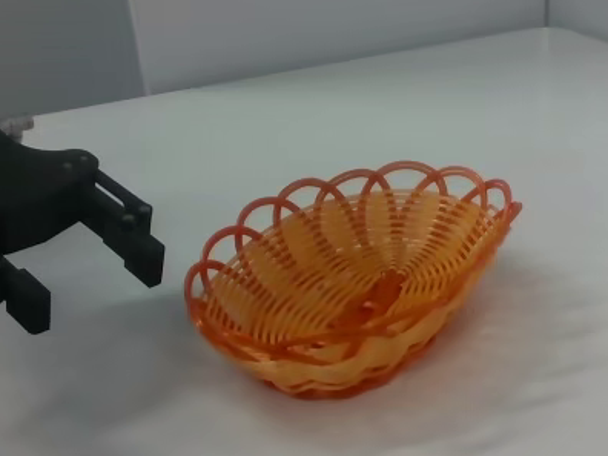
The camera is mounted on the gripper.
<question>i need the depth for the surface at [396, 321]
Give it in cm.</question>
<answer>Approx. 34.7 cm</answer>
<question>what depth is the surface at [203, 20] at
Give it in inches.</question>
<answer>Approx. 31.3 in</answer>
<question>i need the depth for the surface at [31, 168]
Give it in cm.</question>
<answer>Approx. 38.7 cm</answer>
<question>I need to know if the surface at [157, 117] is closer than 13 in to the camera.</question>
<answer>No</answer>
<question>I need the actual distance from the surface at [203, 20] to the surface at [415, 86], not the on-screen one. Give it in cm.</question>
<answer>Approx. 19.0 cm</answer>
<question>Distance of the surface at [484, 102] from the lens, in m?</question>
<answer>Approx. 0.697 m</answer>
